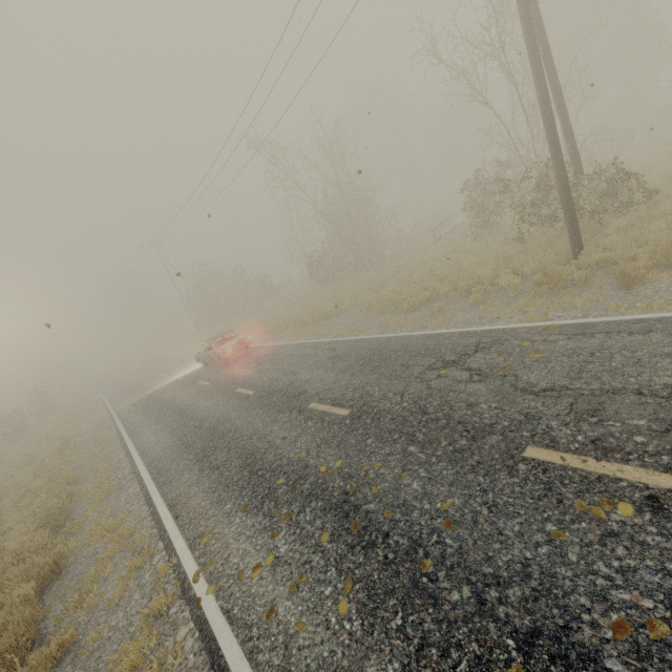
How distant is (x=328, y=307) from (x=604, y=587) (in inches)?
620

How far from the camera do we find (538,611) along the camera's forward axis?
8.92 feet

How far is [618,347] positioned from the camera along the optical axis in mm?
5148

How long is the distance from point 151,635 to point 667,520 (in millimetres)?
5909

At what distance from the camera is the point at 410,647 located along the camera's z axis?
2.92m

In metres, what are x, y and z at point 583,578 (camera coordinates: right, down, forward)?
(2.04, 2.00, 2.77)

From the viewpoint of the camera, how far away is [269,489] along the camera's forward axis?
5883 millimetres

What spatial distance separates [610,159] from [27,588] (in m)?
30.4

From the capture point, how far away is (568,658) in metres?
2.41

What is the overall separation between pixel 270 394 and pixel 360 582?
6.89m

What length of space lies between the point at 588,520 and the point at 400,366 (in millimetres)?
4900

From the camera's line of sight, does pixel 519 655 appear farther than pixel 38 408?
No

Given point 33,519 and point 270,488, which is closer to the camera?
point 270,488

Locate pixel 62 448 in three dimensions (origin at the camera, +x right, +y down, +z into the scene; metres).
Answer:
(-13.93, 5.75, 17.11)

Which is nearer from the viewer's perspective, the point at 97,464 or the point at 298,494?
the point at 298,494

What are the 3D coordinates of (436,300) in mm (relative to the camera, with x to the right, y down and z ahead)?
(3563, -1250, 11938)

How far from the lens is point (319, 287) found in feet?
90.8

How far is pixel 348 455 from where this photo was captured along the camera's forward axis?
18.7ft

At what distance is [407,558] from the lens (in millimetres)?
3623

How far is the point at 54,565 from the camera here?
23.2 ft

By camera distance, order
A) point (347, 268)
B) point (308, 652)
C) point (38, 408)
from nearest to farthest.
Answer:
point (308, 652) → point (347, 268) → point (38, 408)

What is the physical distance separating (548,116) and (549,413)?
8.44 metres

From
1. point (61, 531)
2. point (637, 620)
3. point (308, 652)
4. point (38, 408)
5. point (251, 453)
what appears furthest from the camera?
point (38, 408)
